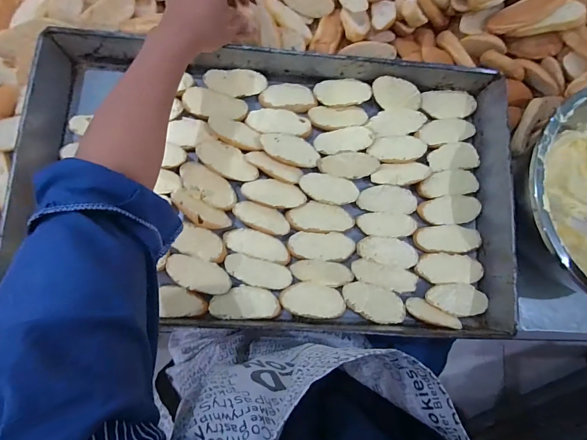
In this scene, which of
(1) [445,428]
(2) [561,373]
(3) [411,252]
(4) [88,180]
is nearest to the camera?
(1) [445,428]

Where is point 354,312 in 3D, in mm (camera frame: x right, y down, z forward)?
(84, 128, 443)

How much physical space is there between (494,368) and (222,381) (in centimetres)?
114.4

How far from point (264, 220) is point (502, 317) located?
334 millimetres

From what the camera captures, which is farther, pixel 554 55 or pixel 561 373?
pixel 561 373

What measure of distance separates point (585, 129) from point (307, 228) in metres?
0.440

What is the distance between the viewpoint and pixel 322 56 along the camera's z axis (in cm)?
45.4

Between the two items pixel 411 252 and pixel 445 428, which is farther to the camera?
pixel 411 252

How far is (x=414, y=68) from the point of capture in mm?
463

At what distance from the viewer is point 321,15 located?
497 mm

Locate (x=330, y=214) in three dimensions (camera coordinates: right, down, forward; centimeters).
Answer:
(5.3, -0.7, 46.3)

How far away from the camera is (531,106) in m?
0.489

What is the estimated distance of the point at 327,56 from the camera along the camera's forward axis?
1.490 ft

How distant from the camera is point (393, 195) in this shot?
0.469 metres

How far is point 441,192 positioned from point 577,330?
30.3 centimetres

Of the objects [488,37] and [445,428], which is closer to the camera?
[445,428]

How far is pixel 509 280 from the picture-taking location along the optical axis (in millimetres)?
413

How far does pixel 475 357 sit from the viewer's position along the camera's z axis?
3.521 ft

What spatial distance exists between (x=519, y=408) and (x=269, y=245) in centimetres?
103.9

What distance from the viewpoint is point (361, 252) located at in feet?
1.495

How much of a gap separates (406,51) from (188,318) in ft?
1.592

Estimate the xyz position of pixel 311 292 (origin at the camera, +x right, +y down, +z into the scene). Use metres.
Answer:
(0.025, 0.098, 0.437)

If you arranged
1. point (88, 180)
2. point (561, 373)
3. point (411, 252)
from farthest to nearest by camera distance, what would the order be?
1. point (561, 373)
2. point (411, 252)
3. point (88, 180)
